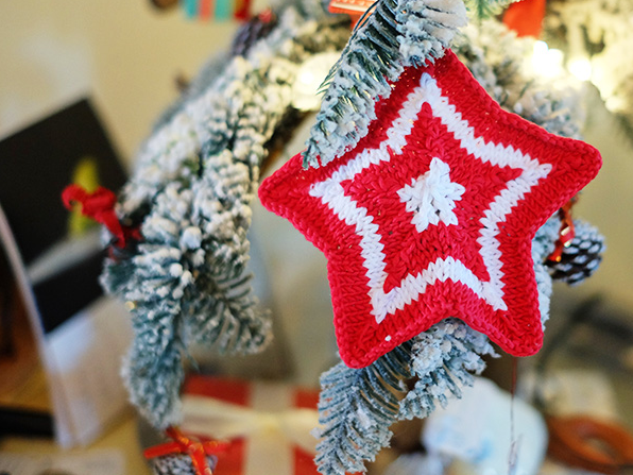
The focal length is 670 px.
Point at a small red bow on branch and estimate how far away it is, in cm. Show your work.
Position in the image: (99, 210)
Edge pixels: (67, 186), (134, 238)
Span in pixels = sqrt((134 - 67)**2 + (238 - 186)**2) = 85 px
Physical span ~ 3.8 cm
Depth = focal length * physical span / span in pixels = 670 * 3.8 / 85 = 30.0 cm
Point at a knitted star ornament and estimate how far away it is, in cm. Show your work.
Position in the image: (434, 214)
Edge pixels: (332, 303), (540, 128)
Span in pixels = sqrt((540 - 332)**2 + (303 - 128)**2) = 272 px
Physical span ~ 10.4 cm
Depth = focal length * physical span / span in pixels = 670 * 10.4 / 272 = 25.6 cm
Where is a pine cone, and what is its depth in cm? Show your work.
Position in the image: (579, 255)
Edge pixels: (562, 281), (596, 228)
Span in pixels = sqrt((596 - 562)**2 + (281 - 228)**2) = 63 px
Physical span ~ 2.7 cm
Depth = focal length * physical span / span in pixels = 670 * 2.7 / 63 = 28.7 cm
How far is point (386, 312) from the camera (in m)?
0.257
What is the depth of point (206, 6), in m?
0.348
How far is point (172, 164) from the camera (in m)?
0.311
